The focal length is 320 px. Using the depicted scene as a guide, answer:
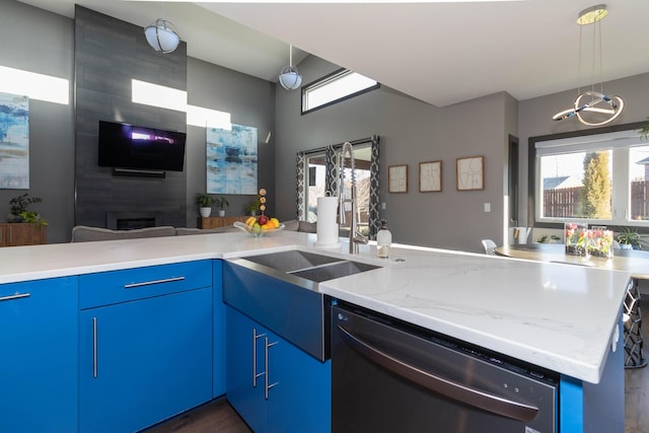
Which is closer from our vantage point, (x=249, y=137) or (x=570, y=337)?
(x=570, y=337)

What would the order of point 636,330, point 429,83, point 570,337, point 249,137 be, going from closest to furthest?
point 570,337, point 636,330, point 429,83, point 249,137

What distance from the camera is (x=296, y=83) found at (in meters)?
4.43

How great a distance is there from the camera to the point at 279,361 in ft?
4.11

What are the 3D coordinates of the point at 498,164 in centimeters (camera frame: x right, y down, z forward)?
(223, -66, 407)

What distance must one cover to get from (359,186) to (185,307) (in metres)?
4.81

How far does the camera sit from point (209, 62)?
643 centimetres

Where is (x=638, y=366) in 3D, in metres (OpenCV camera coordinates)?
(2.18, 1.04, 2.21)

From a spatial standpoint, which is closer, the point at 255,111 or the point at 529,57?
the point at 529,57

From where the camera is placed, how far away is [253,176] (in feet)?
23.1

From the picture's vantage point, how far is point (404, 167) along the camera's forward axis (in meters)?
5.09

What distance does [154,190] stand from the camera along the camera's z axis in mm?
5504

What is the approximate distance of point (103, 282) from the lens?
1.31 meters

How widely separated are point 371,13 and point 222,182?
192 inches

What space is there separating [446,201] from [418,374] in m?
4.26

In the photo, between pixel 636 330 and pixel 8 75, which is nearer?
pixel 636 330

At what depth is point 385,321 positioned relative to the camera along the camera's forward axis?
840 mm

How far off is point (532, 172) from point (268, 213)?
5.27 m

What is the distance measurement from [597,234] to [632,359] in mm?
898

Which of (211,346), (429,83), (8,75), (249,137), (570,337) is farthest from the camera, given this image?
(249,137)

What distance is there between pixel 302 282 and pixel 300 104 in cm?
636

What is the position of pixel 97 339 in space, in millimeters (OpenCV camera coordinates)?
(-931, 504, 1303)

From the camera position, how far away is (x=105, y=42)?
4996 mm
